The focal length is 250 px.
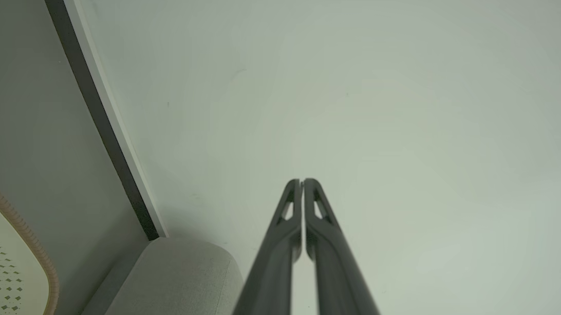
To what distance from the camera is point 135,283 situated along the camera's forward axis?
0.575 m

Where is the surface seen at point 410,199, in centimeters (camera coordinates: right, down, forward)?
(38.4, 12.3, 71.0)

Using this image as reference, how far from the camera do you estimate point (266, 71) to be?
56.1cm

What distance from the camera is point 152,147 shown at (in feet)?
2.220

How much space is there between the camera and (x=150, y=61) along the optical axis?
56.6 cm

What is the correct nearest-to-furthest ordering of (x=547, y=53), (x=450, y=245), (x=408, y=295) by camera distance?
(x=547, y=53) → (x=450, y=245) → (x=408, y=295)

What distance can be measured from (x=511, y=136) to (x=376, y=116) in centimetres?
35.4

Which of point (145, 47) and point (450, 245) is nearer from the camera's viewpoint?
point (145, 47)

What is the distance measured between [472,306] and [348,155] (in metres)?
0.960

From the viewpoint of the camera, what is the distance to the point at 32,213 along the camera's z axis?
48.8 cm

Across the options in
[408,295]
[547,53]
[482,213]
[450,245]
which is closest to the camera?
[547,53]

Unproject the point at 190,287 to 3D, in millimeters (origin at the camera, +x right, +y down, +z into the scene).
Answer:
(-206, 297, 569)

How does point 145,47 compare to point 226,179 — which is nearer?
point 145,47

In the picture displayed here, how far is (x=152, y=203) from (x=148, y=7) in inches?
20.75

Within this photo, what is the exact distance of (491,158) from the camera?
62.1 centimetres

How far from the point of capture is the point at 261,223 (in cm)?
79.7

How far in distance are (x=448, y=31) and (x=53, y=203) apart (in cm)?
89.3

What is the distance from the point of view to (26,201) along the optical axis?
1.563 ft

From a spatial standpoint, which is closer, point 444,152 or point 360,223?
point 444,152

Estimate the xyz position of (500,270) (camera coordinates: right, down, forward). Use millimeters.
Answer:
(818, 422, 842)

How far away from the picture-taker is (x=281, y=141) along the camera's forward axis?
64.6 cm

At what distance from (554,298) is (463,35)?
1248 mm

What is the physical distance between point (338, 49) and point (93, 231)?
0.725 metres
